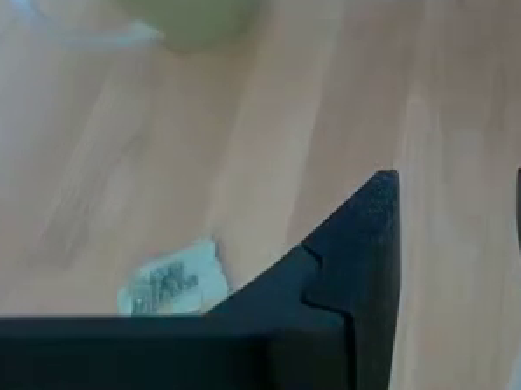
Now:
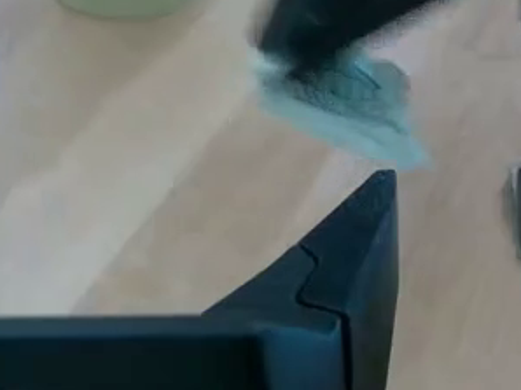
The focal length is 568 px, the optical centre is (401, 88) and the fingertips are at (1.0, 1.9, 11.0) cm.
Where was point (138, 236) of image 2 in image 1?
[304, 180]
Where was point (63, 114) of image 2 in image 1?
[213, 123]
